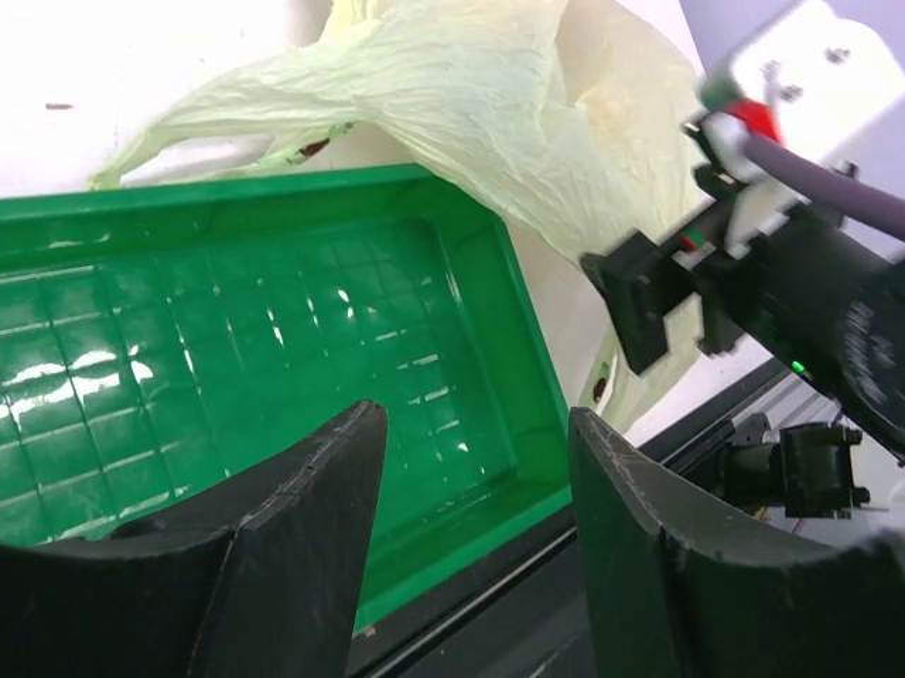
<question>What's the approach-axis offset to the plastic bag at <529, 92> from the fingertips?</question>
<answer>Looks like 0.278 metres.</answer>
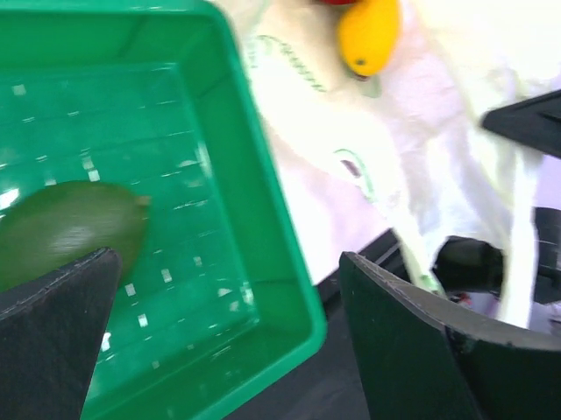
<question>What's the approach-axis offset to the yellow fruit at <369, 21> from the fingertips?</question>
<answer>Looks like 0.307 metres.</answer>
